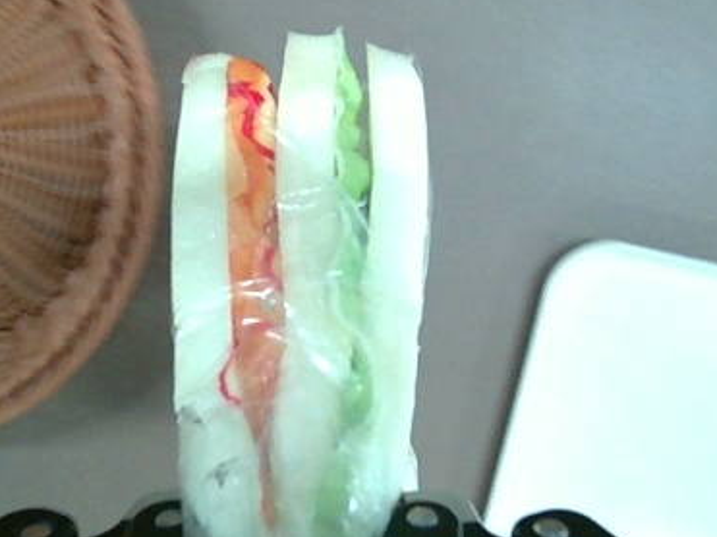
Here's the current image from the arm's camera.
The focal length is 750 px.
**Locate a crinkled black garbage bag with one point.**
Not in frame

